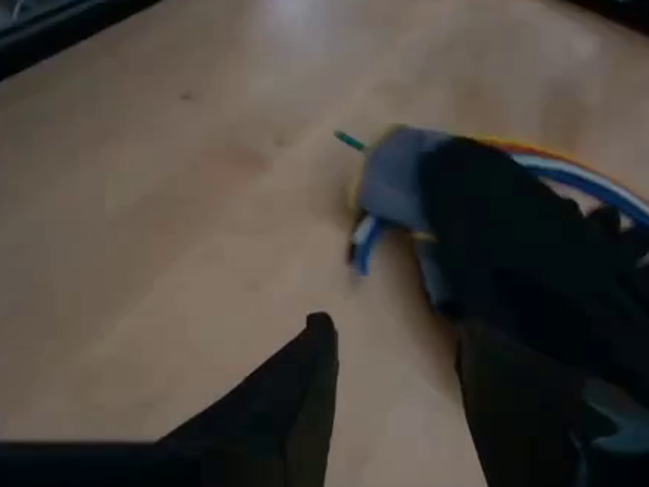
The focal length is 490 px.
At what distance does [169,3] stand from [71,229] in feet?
0.745

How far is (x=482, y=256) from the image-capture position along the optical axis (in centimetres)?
24.0

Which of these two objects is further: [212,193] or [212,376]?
[212,193]

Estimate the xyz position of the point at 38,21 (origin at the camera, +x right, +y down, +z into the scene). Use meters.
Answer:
(-0.184, -0.143, 0.322)

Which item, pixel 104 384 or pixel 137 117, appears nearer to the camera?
pixel 104 384

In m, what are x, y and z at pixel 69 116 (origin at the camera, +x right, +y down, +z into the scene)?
(-0.153, -0.076, 0.301)

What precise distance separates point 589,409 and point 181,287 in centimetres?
21.0

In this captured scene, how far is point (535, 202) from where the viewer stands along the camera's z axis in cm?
25.5

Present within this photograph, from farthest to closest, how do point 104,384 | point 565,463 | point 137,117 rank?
point 137,117 → point 104,384 → point 565,463

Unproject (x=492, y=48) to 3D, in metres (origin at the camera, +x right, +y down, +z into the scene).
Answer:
(0.152, -0.177, 0.436)

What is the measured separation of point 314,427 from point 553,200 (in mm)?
226

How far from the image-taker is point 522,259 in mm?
236

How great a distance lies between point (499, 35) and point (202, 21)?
27.0 centimetres

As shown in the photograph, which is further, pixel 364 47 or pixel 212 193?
pixel 364 47

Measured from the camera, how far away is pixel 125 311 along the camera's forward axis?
23.2 cm

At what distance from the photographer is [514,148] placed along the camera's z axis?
347mm

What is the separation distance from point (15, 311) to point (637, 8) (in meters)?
0.625

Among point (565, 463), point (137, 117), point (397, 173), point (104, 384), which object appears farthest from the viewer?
point (137, 117)

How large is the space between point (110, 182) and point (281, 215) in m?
0.096

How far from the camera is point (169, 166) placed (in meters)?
0.290

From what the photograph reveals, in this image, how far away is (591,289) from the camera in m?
0.228

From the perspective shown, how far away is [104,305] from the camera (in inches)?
9.14

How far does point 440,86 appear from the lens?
15.19 inches
